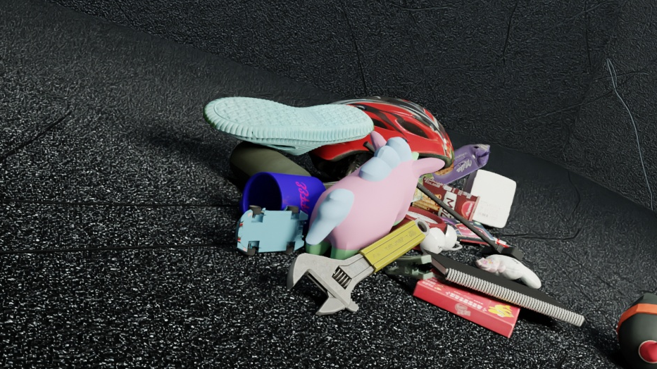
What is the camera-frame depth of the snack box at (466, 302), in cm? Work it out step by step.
Edge pixels: (416, 282), (516, 323)
Real span across the view ≈ 14.1 cm
Span in the image = sqrt((516 - 416)^2 + (323 - 282)^2) = 108 px
Focal length ≈ 650 px
Depth = focal length * real span / span in the image = 650 * 14.1 / 108 = 84.9 cm
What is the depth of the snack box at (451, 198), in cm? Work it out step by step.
Edge pixels: (419, 180), (477, 202)
Real span across the view ≈ 12.4 cm
Span in the image = sqrt((477 - 419)^2 + (202 - 180)^2) = 62 px
Depth = focal length * real span / span in the image = 650 * 12.4 / 62 = 130.0 cm
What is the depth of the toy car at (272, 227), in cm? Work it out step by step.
Edge pixels: (236, 225), (305, 224)
Real span across the view ≈ 8.3 cm
Span in the image = sqrt((305 - 236)^2 + (225 - 224)^2) = 69 px
Depth = focal length * real span / span in the image = 650 * 8.3 / 69 = 78.2 cm
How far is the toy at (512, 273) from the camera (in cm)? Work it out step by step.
Edge pixels: (476, 261), (541, 285)
Real span across the view ≈ 11.1 cm
Span in the image = sqrt((541 - 476)^2 + (285 - 261)^2) = 69 px
Depth = focal length * real span / span in the image = 650 * 11.1 / 69 = 104.6 cm
